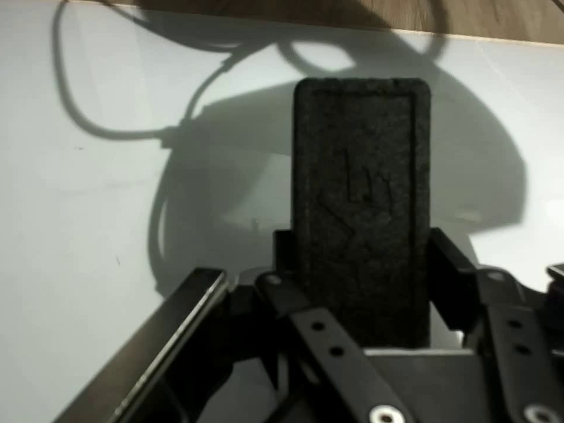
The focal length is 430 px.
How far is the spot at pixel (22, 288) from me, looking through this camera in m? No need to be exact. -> Roughly 0.22 metres
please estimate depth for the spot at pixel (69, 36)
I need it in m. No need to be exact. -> Roughly 0.47 metres
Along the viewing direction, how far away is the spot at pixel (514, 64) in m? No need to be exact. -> Roughly 0.45 metres
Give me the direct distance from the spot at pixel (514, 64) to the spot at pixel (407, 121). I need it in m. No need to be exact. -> Roughly 0.37 metres
